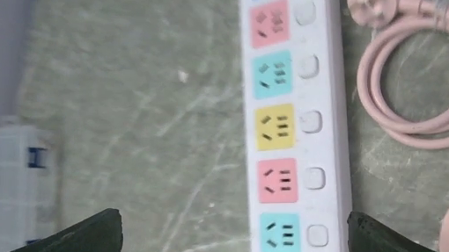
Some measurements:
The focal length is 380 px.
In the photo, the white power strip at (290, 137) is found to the right of the gripper.
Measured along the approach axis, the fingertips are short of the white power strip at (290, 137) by 4.9 inches.
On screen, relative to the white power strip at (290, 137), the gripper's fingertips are lower.
